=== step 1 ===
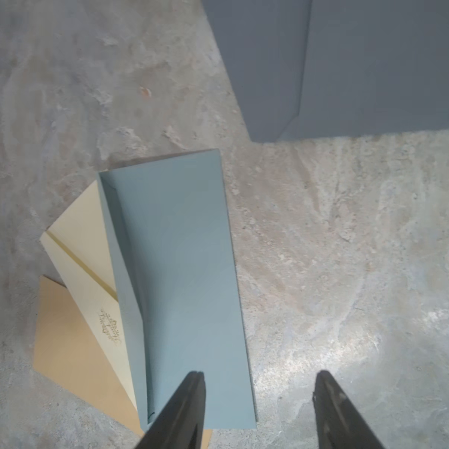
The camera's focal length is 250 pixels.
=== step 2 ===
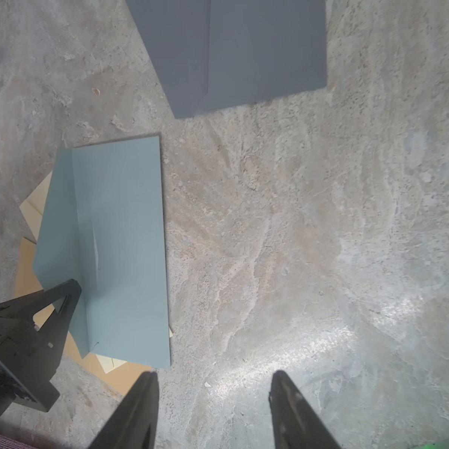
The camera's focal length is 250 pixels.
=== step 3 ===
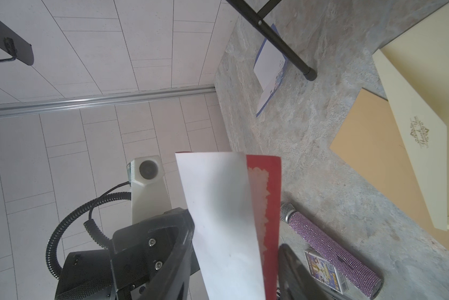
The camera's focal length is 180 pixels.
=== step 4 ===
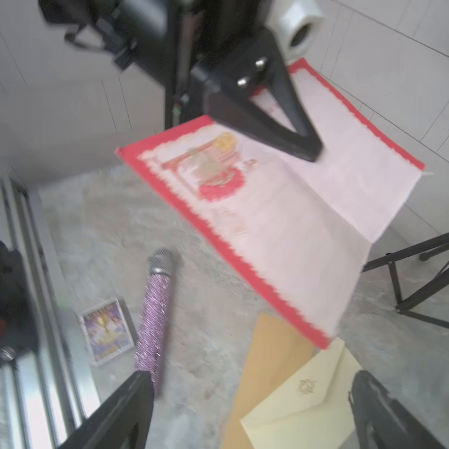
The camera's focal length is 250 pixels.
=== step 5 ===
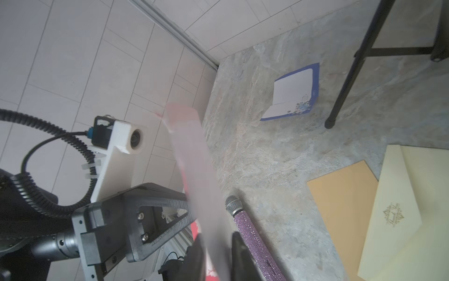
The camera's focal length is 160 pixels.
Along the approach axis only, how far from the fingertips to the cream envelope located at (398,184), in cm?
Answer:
15.5cm
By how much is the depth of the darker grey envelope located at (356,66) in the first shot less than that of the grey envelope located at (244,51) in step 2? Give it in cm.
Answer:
4.5cm
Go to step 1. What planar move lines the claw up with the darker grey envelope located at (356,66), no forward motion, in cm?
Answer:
right by 6.3cm, then up by 10.8cm
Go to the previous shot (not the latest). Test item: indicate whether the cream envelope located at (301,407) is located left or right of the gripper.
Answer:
right
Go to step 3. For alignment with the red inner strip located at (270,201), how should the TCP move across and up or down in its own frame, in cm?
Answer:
right by 1.8cm, then up by 2.8cm
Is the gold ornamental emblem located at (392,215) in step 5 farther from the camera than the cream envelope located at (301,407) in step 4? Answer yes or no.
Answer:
no
